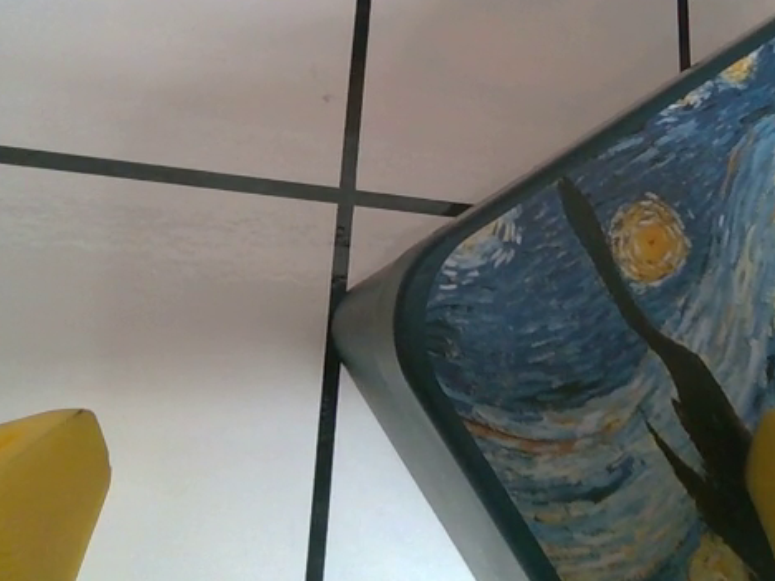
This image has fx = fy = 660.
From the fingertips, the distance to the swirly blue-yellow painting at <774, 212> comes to 0.064 m.
